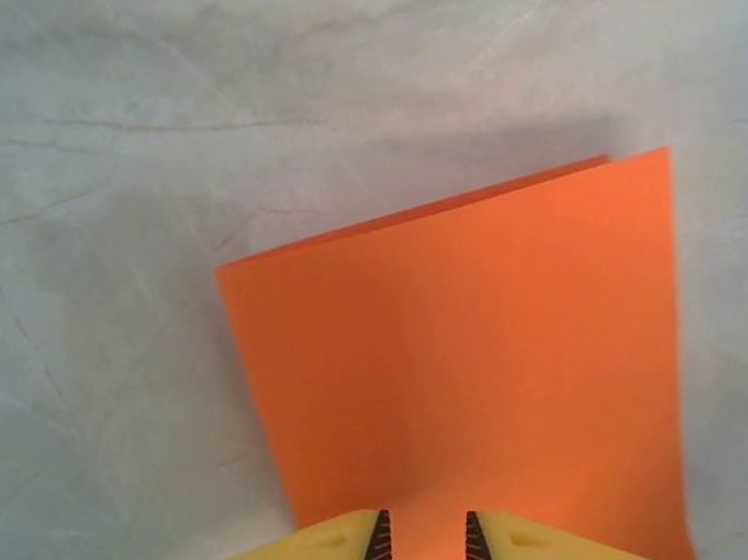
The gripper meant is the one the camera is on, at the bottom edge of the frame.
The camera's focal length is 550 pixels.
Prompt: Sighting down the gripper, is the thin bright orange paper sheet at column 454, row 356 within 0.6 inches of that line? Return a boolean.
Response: False

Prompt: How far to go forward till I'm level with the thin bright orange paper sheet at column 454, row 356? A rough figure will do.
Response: It's 0.01 meters.

